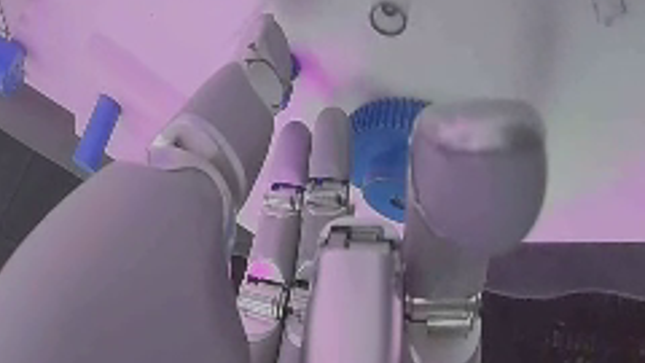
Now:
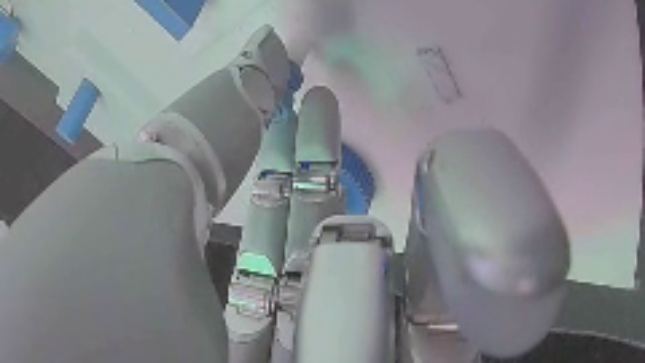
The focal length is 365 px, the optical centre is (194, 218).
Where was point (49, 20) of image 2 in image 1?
[52, 30]
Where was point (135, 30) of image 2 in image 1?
[158, 8]
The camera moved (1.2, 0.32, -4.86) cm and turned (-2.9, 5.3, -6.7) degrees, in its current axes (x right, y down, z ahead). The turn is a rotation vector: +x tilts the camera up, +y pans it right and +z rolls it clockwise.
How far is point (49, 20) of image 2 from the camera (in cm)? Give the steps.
Same point in image 1: (52, 30)
Lens distortion: too large to triangulate
Depth ≈ 23.3 cm
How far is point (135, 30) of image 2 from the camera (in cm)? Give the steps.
Same point in image 1: (158, 8)
Lens distortion: too large to triangulate
Depth ≈ 17.6 cm
